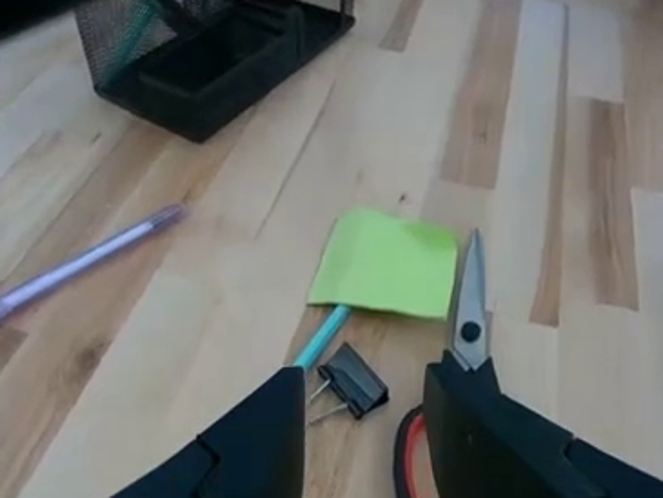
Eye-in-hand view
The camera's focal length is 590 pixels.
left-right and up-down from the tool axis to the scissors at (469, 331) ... 0.070 m to the right / 0.070 m down
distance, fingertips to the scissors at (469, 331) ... 0.212 m
